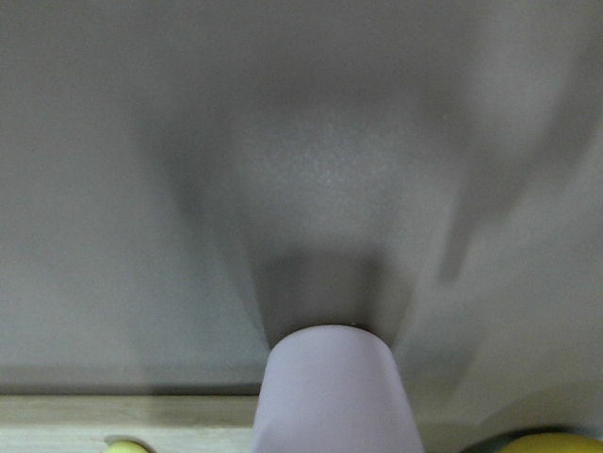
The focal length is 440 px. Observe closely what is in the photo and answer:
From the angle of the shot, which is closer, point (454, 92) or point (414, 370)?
point (454, 92)

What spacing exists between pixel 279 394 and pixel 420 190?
87 mm

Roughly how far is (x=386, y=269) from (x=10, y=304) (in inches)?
6.11

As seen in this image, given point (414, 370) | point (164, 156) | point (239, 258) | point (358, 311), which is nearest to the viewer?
point (164, 156)

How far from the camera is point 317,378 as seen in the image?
15.5 centimetres

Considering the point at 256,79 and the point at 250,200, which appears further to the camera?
the point at 250,200

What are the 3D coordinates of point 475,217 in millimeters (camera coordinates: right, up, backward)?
(59, 3, -148)

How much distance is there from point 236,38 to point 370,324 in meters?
0.128

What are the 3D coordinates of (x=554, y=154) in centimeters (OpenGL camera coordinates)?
(7.6, 2.1, -13.1)

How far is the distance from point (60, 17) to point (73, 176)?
49 millimetres

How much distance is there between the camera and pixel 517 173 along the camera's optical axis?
0.136m

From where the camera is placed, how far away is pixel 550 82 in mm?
116

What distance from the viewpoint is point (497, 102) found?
120 millimetres

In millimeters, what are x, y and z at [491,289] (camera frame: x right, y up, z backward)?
(75, -25, -173)

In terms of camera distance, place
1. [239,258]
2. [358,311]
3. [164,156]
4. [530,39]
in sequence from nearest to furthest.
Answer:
1. [530,39]
2. [164,156]
3. [239,258]
4. [358,311]

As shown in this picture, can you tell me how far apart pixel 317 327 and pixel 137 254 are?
7.9cm

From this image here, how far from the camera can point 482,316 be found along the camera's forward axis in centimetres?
18.4

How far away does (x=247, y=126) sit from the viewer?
0.125 meters

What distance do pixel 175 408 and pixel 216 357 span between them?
0.045 meters

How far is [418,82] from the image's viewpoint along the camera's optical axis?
11.6 centimetres

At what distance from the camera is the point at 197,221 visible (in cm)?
15.0

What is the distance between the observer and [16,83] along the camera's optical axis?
11.7 centimetres

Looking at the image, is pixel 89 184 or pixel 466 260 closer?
pixel 89 184
